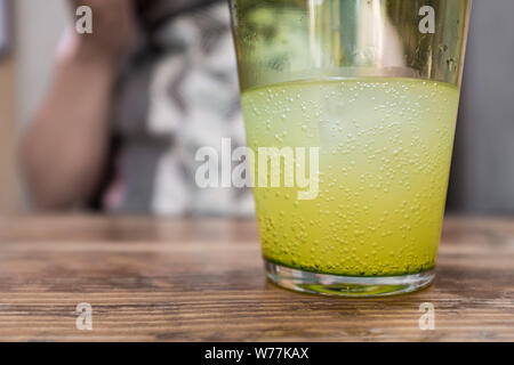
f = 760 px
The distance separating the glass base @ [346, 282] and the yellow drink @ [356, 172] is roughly 3.7 centimeters.
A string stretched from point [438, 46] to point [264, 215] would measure 8.7 centimeters.
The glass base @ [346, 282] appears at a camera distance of 25.9 centimeters.
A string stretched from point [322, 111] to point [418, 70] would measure 3.5 centimeters.
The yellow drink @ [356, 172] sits 25.6 centimeters from the camera.
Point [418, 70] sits 25.6 centimeters from the camera.
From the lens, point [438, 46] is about 26.0 centimeters away.
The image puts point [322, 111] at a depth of 25.7 centimeters.
